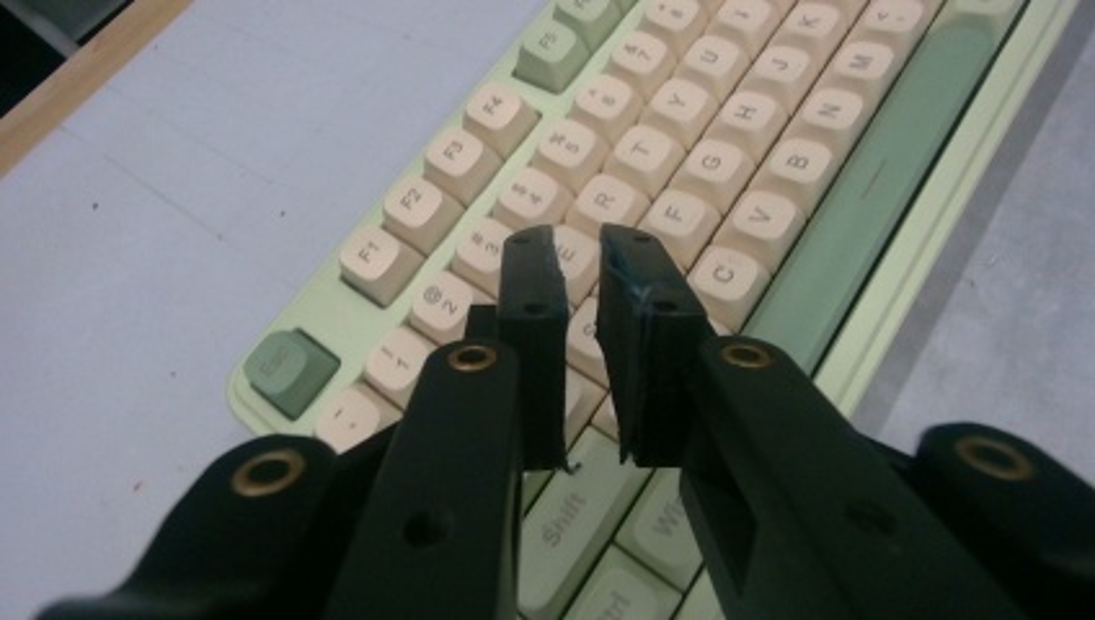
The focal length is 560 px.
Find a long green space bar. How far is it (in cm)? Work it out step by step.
Position in the image: (892, 166)
Endpoints: (853, 150), (915, 187)
Span in pixels = sqrt((915 - 853)**2 + (187 - 150)**2) = 72 px
True span ~ 1.7 cm
Depth = focal length * true span / span in pixels = 560 * 1.7 / 72 = 13.2 cm
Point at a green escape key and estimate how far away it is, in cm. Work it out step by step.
Position in the image: (290, 373)
Endpoints: (263, 400), (312, 339)
Span in pixels = sqrt((312 - 263)**2 + (400 - 339)**2) = 78 px
True span ~ 1.9 cm
Depth = focal length * true span / span in pixels = 560 * 1.9 / 78 = 13.6 cm
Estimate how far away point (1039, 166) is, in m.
0.158
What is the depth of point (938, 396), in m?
0.140
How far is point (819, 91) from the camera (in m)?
0.152
